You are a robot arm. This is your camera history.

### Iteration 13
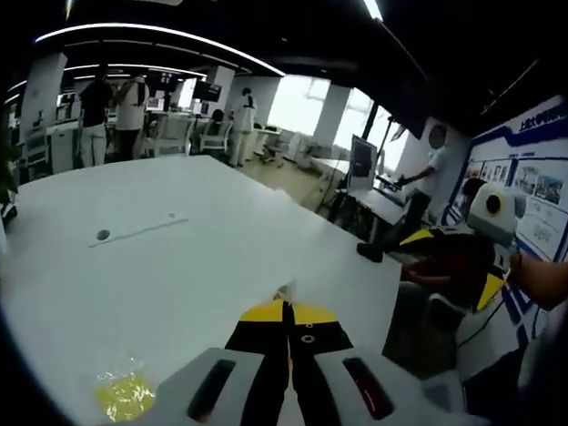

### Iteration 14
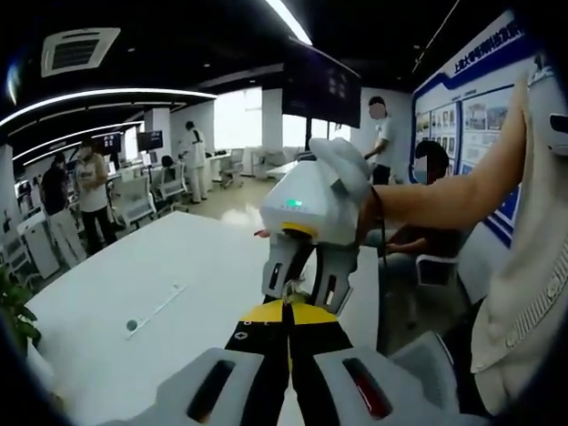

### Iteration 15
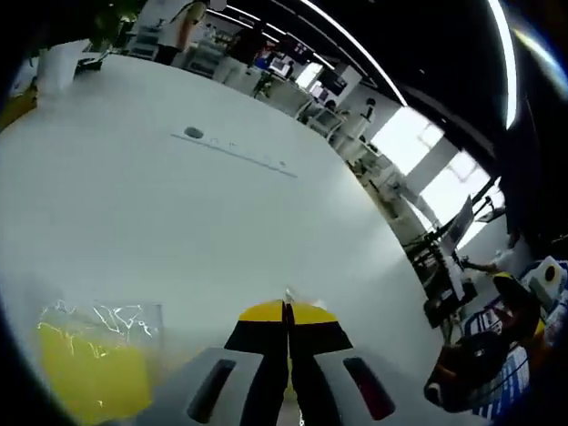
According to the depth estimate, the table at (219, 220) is 23 cm from the camera.
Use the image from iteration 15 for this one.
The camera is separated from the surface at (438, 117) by 330 cm.
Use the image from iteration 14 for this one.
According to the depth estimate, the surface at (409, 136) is 340 cm from the camera.
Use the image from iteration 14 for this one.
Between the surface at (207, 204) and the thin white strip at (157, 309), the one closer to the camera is the thin white strip at (157, 309).
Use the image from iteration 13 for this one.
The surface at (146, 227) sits 40 cm from the camera.
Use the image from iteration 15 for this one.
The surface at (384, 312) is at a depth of 29 cm.
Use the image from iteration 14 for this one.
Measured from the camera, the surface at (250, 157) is 478 cm away.
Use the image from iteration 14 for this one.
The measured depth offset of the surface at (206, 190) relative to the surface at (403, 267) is 288 cm.
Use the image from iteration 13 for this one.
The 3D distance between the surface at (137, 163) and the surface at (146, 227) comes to 56 cm.
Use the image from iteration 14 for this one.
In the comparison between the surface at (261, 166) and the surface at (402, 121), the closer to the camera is the surface at (402, 121).
